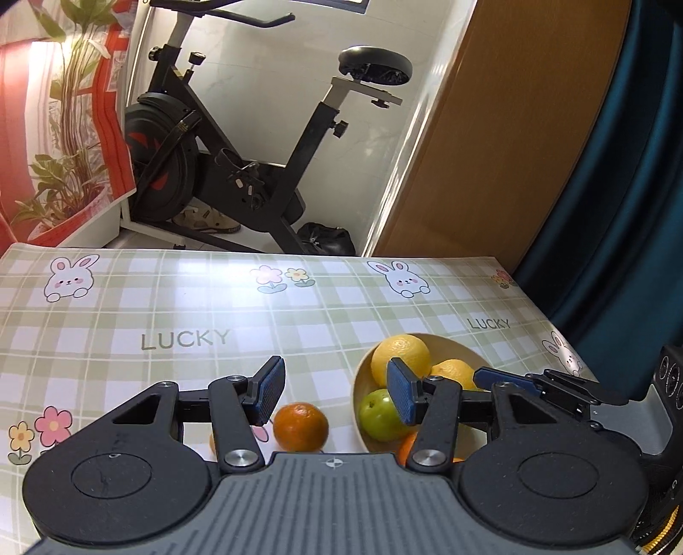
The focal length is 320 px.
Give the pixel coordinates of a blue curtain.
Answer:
(619, 191)

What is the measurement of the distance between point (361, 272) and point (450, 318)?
0.466 feet

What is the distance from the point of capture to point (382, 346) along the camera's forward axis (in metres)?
0.29

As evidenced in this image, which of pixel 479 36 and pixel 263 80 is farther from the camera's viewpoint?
pixel 263 80

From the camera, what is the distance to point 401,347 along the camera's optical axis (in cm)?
27.9

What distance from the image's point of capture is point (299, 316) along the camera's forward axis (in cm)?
35.4

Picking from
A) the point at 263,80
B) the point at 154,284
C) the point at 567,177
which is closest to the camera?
the point at 154,284

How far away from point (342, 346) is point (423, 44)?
1093 millimetres

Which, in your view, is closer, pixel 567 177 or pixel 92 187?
pixel 567 177

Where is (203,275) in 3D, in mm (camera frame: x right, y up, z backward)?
(-156, 16, -360)

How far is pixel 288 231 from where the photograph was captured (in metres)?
1.05

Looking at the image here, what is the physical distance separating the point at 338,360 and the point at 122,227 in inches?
44.71

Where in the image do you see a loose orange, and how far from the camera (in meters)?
[301,427], 0.215 meters

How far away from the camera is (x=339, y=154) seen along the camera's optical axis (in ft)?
3.87

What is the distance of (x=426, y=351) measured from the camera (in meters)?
0.29

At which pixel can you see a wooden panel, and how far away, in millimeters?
(491, 149), 503 millimeters

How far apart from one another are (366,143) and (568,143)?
80.5 cm

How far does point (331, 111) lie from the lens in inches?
31.10

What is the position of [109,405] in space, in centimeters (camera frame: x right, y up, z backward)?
(-18.9, -9.8, -20.6)

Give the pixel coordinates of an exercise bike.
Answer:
[258, 194]

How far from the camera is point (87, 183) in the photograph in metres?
0.71

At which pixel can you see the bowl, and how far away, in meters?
(453,344), 0.342 meters
